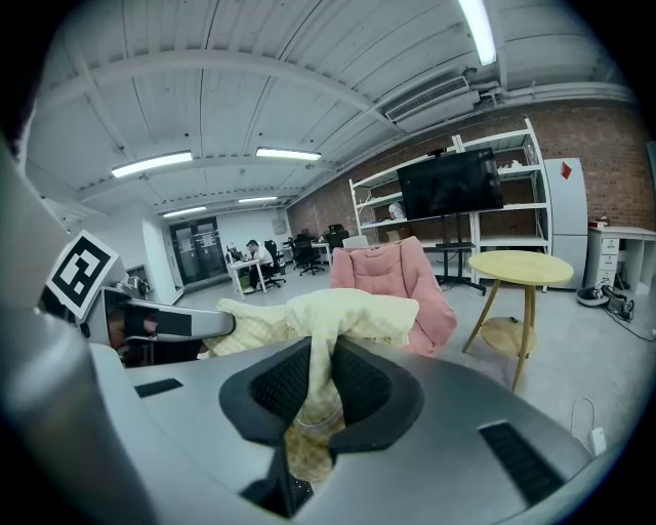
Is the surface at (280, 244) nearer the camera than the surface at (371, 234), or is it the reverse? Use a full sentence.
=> Of the surface at (371, 234) and the surface at (280, 244), the one nearer the lens is the surface at (371, 234).
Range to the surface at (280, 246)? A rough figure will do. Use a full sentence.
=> In this image, the depth of the surface at (280, 246) is roughly 6.2 m.
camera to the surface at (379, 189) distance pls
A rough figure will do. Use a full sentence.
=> The surface at (379, 189) appears at a camera distance of 3.0 m.
